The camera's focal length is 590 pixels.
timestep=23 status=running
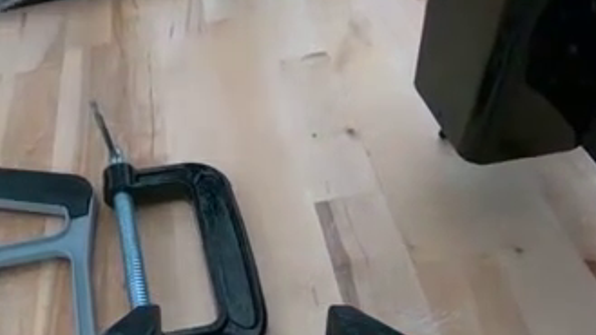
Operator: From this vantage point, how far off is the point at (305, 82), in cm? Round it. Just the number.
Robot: 47
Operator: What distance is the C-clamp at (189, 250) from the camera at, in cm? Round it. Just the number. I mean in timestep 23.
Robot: 35
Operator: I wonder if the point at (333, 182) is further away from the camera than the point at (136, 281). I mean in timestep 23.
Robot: yes
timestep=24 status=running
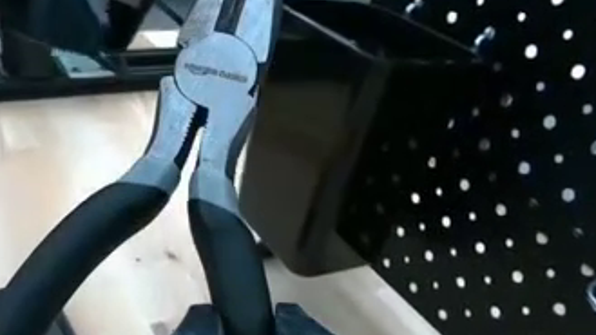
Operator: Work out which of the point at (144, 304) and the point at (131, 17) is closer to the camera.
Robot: point at (131, 17)
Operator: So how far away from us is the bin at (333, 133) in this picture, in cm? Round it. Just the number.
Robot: 30
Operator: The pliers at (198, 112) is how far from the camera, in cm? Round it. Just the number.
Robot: 11
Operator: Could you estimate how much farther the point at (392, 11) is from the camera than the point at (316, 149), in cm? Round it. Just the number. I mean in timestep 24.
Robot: 7
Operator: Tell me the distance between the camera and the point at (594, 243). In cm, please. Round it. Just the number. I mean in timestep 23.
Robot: 35
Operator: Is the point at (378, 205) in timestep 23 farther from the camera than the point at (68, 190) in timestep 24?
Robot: no
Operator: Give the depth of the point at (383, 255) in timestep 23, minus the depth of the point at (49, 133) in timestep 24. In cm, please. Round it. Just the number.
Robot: -17
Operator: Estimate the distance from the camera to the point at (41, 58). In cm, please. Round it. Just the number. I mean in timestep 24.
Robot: 56
